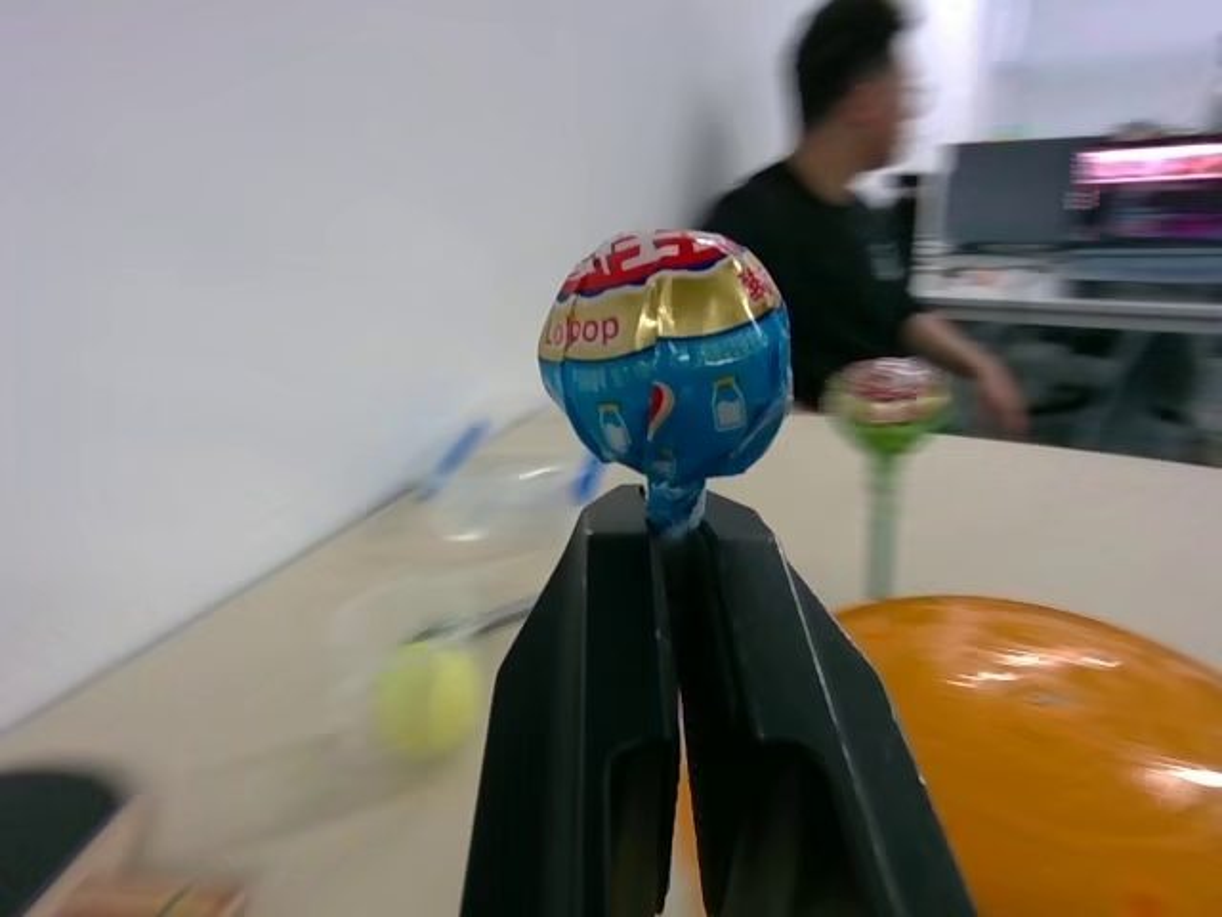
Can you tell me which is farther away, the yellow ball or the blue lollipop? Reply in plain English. It's the yellow ball.
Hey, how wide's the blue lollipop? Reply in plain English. I'd say 2.9 cm.
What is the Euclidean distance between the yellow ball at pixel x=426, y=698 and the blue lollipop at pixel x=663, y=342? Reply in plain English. It's about 36.9 cm.
